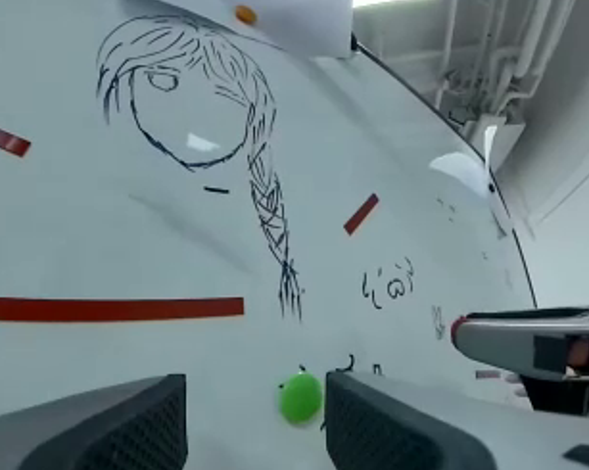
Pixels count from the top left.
Q: Say which is nearer to the lens: the spot at pixel (16, 135) or the spot at pixel (509, 131).
A: the spot at pixel (16, 135)
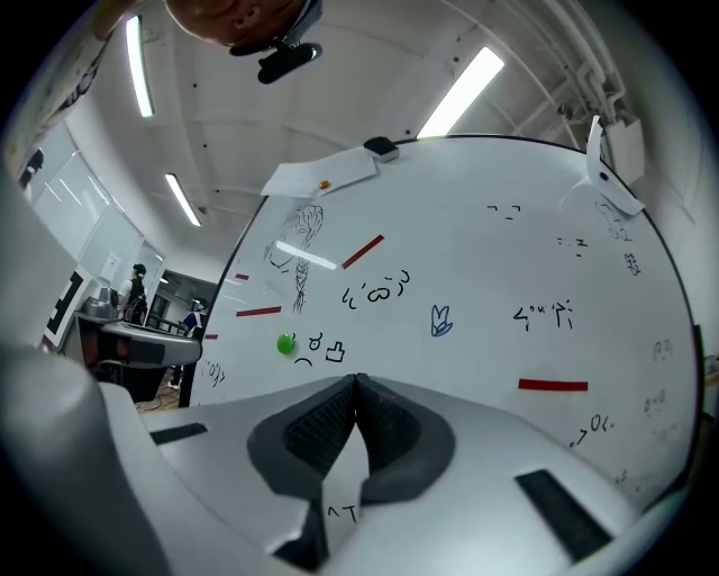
Q: Say which is nearer to the lens: the spot at pixel (507, 341) or the spot at pixel (337, 162).
A: the spot at pixel (507, 341)
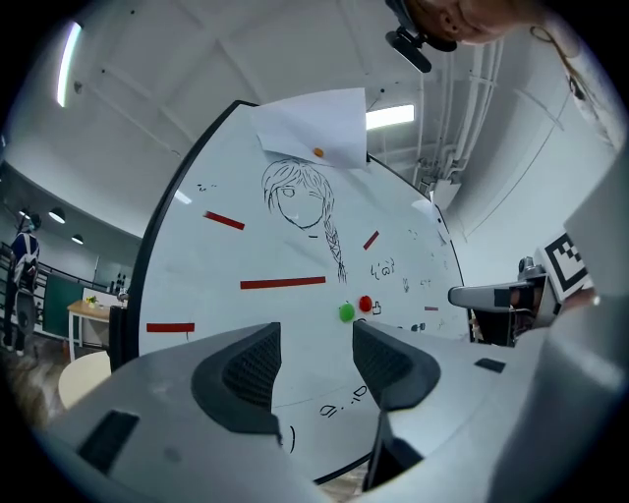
Q: Say which is nearer to the lens: the spot at pixel (392, 156) or the spot at pixel (350, 315).
A: the spot at pixel (350, 315)
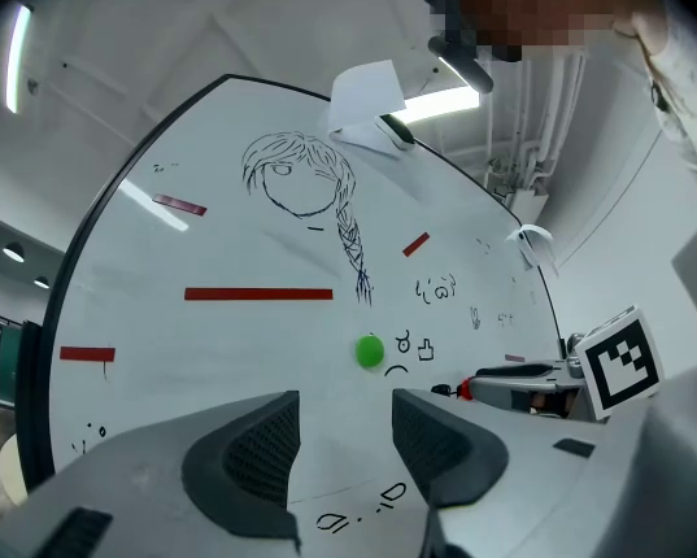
Q: Say which is nearer to the lens: the spot at pixel (332, 157) or the spot at pixel (493, 225).
A: the spot at pixel (332, 157)
